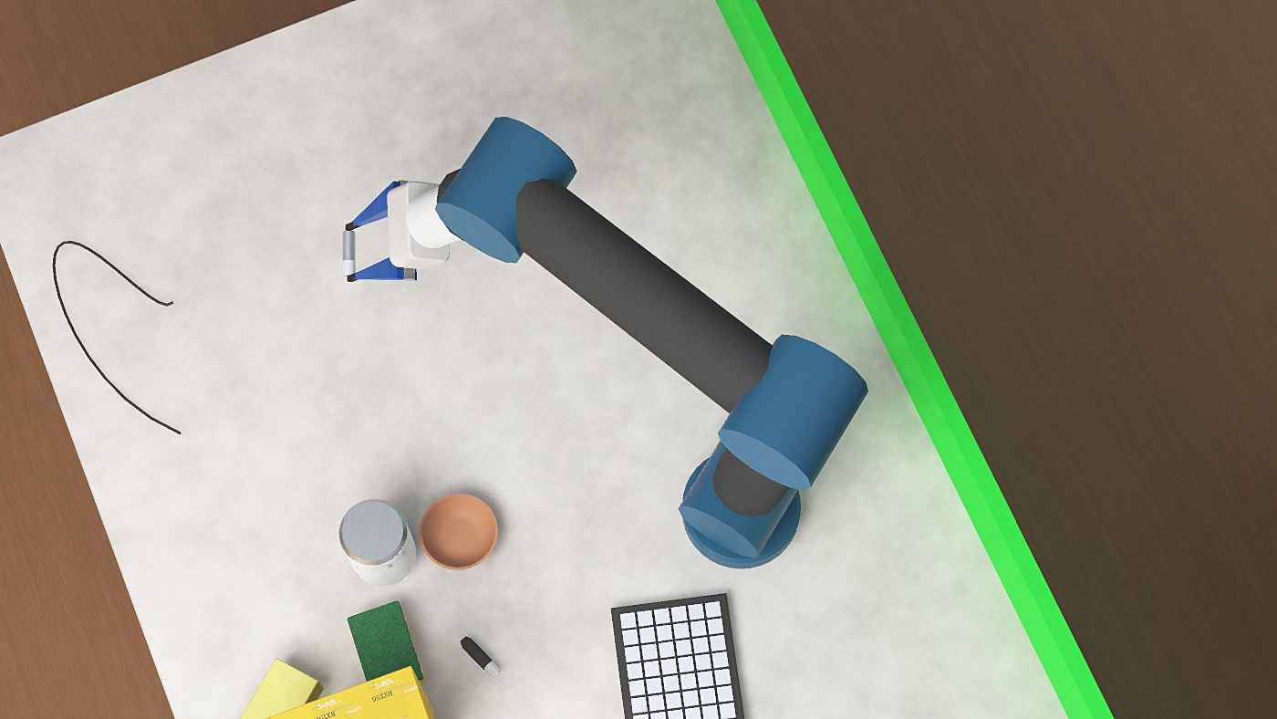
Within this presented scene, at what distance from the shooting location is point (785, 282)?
2.722 m

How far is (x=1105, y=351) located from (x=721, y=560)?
1050 mm

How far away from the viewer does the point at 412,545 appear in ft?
8.452

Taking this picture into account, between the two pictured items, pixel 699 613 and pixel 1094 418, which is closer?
pixel 699 613

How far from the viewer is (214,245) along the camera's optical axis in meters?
2.742

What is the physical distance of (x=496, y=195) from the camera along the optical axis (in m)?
2.299

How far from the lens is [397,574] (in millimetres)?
2574

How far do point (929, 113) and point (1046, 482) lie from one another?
60.2 cm

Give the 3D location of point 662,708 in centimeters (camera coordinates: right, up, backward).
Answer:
(2.6, -38.2, -254.5)

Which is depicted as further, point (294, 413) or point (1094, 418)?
point (1094, 418)

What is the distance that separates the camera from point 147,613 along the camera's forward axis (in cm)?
260.1

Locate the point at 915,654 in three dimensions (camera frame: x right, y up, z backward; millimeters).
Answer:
(307, -327, -2579)

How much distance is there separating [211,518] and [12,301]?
3.201ft

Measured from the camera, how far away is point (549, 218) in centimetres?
228.9

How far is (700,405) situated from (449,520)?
31.7cm

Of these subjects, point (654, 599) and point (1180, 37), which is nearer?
point (654, 599)

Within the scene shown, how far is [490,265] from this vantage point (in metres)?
2.731
